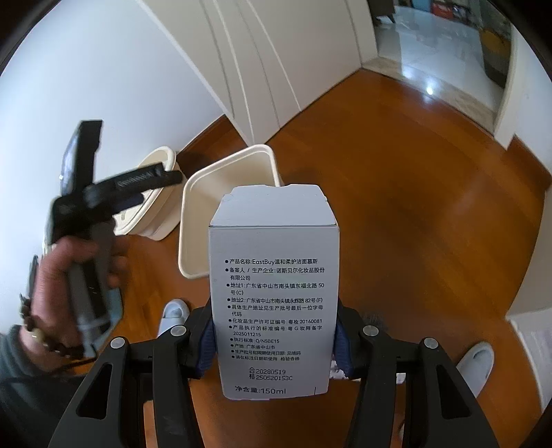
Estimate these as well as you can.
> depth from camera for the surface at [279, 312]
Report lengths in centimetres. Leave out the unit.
9.2
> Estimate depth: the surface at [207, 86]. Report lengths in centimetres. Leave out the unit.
48.7
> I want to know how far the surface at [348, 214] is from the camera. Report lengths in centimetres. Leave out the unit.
54.2
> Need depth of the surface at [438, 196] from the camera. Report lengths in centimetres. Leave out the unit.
46.0
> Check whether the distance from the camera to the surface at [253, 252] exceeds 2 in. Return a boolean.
true
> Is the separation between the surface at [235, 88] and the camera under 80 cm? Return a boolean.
true
